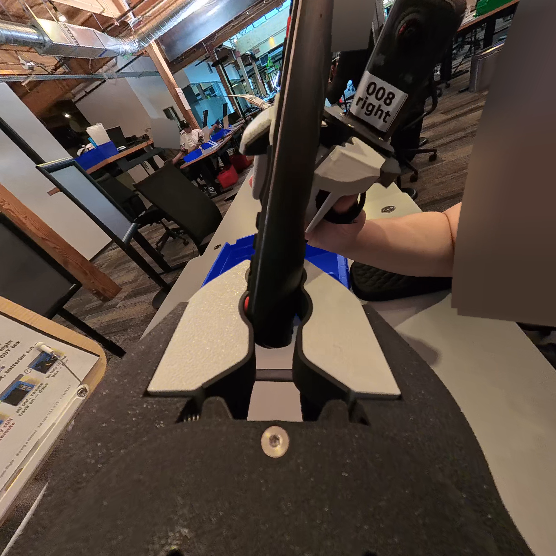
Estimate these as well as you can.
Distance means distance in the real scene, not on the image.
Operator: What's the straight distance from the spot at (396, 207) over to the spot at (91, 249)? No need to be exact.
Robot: 5.7 m
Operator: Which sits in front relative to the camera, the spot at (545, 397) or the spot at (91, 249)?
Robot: The spot at (545, 397)
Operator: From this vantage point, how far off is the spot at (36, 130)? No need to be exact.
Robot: 4.3 m
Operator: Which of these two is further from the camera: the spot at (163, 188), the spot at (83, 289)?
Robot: The spot at (83, 289)
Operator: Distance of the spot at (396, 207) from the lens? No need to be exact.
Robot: 0.6 m
